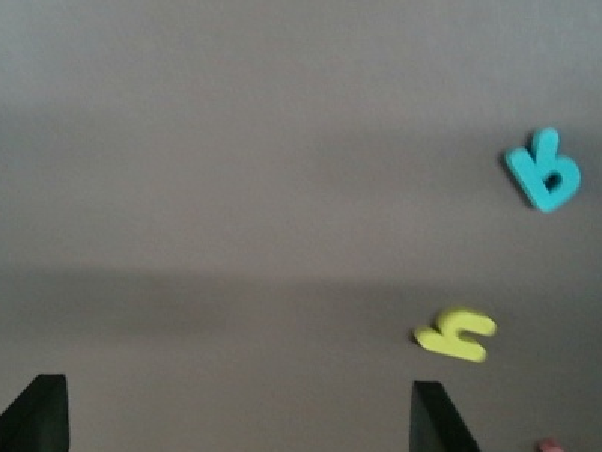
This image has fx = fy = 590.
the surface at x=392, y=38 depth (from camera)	10.5 inches.
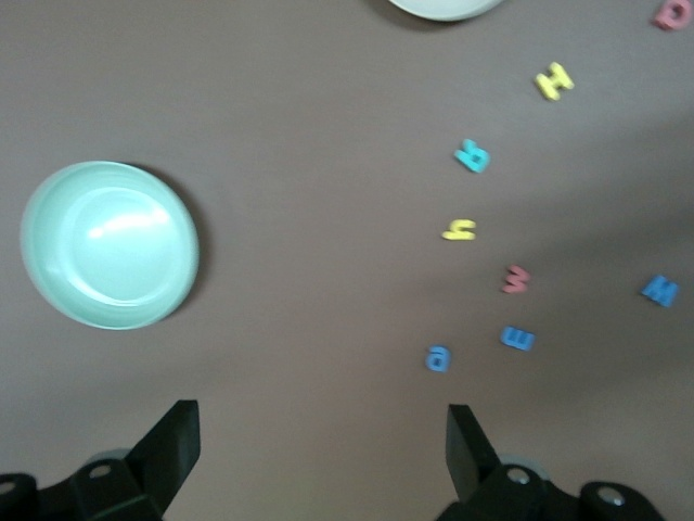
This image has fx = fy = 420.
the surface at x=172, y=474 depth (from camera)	5.1 inches.
